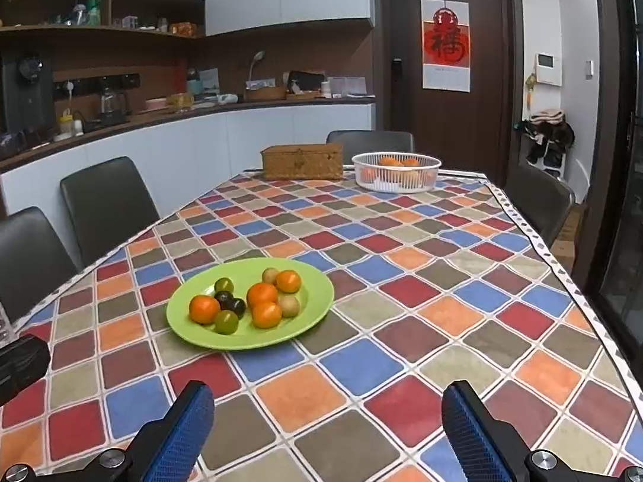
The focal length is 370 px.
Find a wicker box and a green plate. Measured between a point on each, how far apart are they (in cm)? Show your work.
Wicker box: at (314, 160), depth ~ 108.8 cm
Green plate: at (317, 293), depth ~ 47.6 cm
Offset in the image plane ~ 39.7 cm
Depth offset = 108.8 - 47.6 = 61.2 cm
Straight-line distance = sqrt(offset in the image plane**2 + depth offset**2) = sqrt(39.7**2 + 61.2**2) = 72.9 cm
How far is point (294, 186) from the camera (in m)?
1.052
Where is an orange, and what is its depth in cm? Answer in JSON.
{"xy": [205, 307], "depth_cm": 42.3}
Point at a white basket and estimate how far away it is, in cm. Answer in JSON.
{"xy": [373, 176], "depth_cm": 96.9}
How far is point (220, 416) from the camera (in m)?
0.316
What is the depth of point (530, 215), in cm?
75.9
